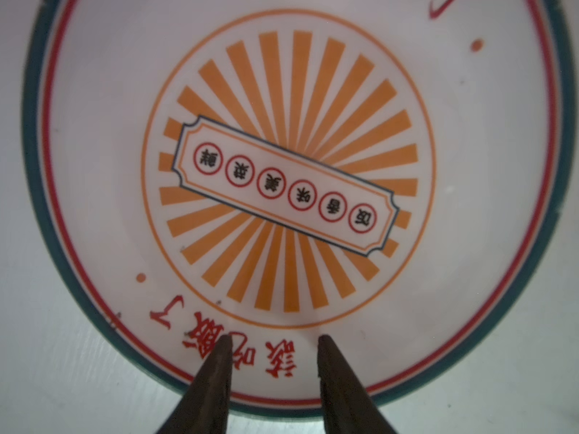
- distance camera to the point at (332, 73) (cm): 9.4
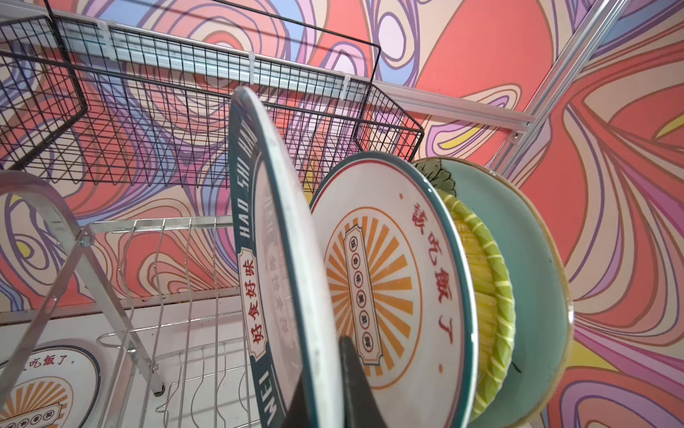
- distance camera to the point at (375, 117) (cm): 40.2
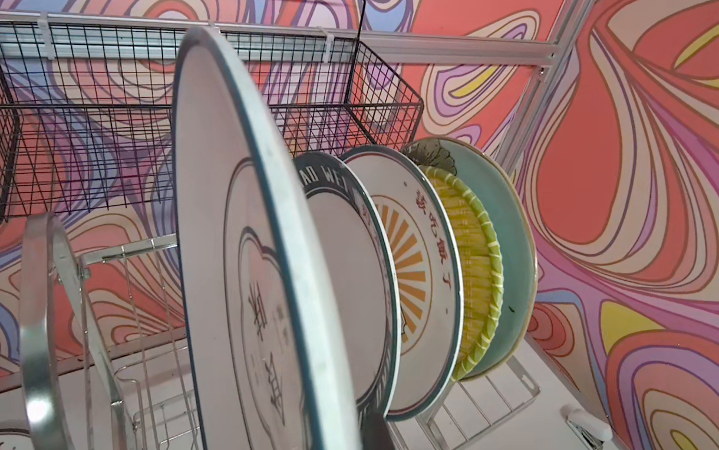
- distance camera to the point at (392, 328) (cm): 23.8
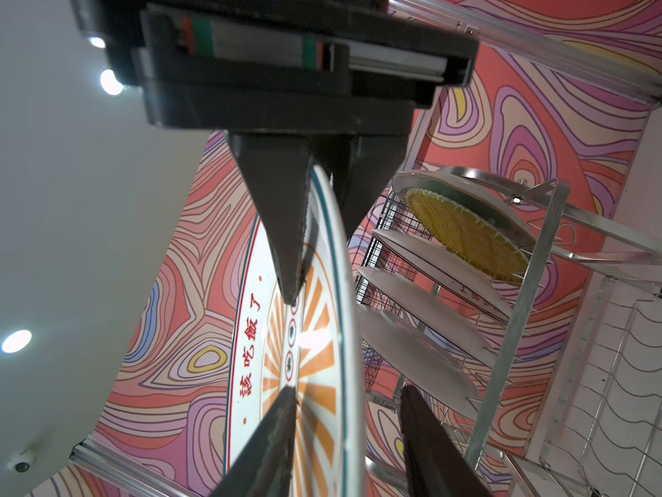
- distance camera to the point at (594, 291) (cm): 53.5
